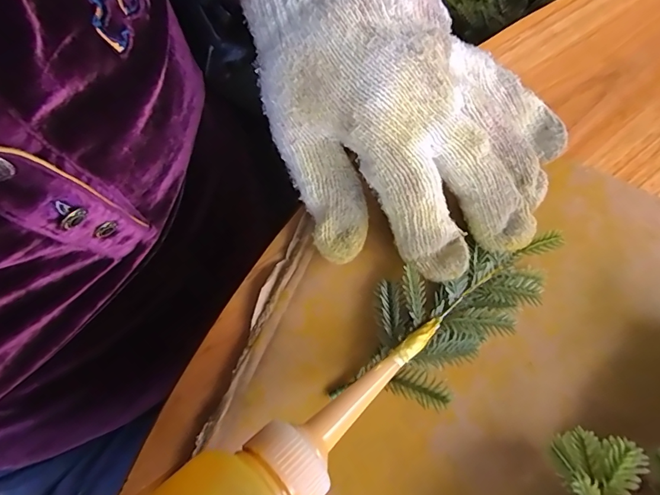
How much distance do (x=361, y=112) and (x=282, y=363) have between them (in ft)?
0.366

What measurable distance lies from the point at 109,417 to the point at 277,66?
261mm

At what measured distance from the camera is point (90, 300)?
0.774 feet

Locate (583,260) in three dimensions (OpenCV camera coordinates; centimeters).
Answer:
(12.4, 0.6, 21.7)

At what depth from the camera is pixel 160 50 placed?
0.211m

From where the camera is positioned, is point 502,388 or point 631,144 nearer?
point 502,388

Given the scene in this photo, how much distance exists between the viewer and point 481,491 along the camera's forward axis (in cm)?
18.3

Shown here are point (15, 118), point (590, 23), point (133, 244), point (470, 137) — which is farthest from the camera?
point (590, 23)

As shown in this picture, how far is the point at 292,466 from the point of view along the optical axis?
13.5 centimetres

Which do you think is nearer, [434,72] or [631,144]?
[434,72]

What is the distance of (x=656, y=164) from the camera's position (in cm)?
24.4

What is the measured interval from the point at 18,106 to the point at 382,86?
5.16 inches

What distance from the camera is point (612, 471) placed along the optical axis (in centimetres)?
15.9

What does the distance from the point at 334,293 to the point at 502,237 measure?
0.266ft

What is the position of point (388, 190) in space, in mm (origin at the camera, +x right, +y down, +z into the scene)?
(24, -23, 180)

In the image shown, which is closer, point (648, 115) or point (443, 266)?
point (443, 266)

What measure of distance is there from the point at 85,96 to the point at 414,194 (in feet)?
0.467

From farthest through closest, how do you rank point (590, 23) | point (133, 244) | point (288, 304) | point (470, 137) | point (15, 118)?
1. point (590, 23)
2. point (133, 244)
3. point (288, 304)
4. point (470, 137)
5. point (15, 118)

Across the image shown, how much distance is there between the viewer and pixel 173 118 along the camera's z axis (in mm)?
230

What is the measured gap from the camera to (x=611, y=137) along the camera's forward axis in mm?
249

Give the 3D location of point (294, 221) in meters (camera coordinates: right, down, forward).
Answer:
(-0.018, -0.013, 0.224)

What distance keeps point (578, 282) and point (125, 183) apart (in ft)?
0.736

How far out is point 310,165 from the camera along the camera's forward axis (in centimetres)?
19.5
